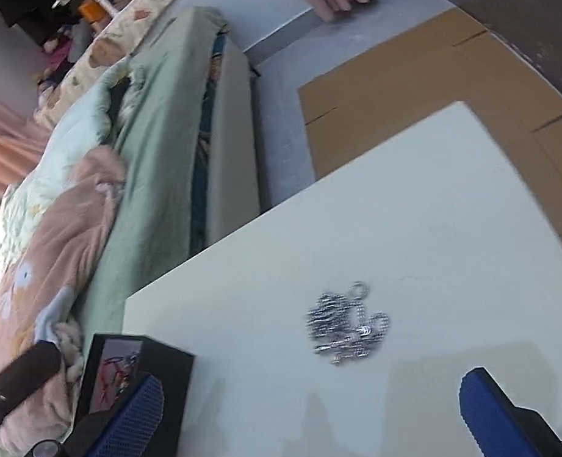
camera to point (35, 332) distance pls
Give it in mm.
The depth is 479 millimeters.

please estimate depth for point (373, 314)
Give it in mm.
242 millimeters.

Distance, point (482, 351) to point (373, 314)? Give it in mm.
Just about 80 millimeters.

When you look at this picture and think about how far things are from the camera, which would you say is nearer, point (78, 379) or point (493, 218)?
Point (493, 218) sits closer.

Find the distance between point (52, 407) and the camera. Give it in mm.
It's about 422 millimeters away.

